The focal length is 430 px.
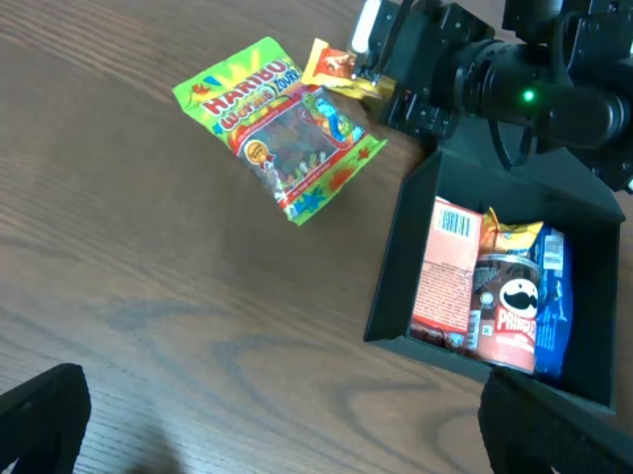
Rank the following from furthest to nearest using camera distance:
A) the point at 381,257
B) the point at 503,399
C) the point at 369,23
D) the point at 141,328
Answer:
the point at 381,257
the point at 141,328
the point at 369,23
the point at 503,399

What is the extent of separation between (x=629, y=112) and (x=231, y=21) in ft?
1.30

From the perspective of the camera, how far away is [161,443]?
347mm

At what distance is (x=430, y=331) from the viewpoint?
383 millimetres

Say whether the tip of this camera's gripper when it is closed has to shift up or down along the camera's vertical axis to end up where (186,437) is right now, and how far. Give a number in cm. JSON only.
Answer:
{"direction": "down", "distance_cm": 13.7}

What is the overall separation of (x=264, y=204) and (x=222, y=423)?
207 mm

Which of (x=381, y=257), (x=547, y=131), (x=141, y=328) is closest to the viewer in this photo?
(x=547, y=131)

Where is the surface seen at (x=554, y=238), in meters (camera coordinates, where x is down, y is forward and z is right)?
(0.002, 0.454, 0.241)

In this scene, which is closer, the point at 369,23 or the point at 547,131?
the point at 547,131

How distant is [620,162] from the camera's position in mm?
252

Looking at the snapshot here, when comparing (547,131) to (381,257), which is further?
(381,257)

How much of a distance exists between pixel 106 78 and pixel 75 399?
422 millimetres

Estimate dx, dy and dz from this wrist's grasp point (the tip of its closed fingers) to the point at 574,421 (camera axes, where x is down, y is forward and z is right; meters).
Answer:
(-0.005, -0.024, 0.049)

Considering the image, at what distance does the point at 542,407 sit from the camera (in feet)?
0.25

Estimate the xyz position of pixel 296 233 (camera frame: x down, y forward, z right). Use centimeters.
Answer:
(-0.3, 42.9, -2.1)

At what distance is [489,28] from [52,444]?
422 millimetres

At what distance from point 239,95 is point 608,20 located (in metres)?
0.30

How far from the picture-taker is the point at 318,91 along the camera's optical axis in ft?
1.52

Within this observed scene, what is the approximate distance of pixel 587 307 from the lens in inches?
16.80

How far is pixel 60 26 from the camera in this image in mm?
423

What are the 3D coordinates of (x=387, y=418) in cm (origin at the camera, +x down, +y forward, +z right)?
(16.9, 40.3, 6.5)

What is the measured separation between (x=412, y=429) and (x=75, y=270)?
1.121 feet

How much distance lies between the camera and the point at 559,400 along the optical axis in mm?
78

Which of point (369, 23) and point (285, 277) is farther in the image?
point (285, 277)

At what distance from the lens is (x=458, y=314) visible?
15.37 inches

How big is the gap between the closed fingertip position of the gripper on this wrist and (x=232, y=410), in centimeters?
30.6

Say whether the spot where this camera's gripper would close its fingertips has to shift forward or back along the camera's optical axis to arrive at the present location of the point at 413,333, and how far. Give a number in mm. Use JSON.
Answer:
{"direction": "forward", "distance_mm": 286}
